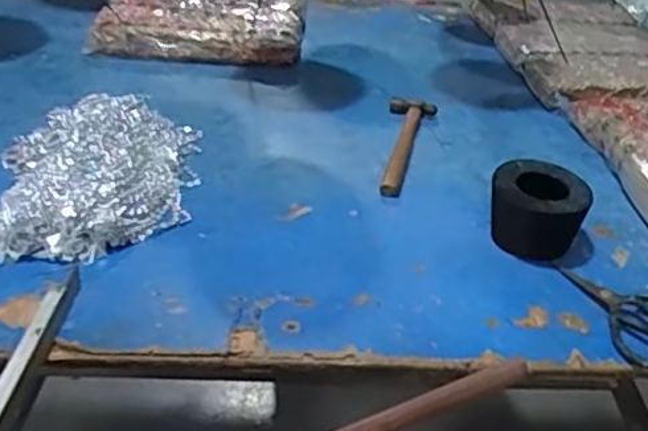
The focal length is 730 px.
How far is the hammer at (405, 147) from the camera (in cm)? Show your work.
Edges: (408, 99), (396, 197)
Real size across the line of sight ≈ 14.4 cm
Size in pixels = sqrt((408 - 396)^2 + (197 - 99)^2) = 99 px
Distance = focal length * real size / size in pixels = 730 * 14.4 / 99 = 106.2 cm
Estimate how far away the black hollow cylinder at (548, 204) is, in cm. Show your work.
Edges: (540, 160), (540, 263)
Real size across the line of sight ≈ 12.4 cm
Size in pixels = 263 - 160 = 103 px
Distance = focal length * real size / size in pixels = 730 * 12.4 / 103 = 87.9 cm
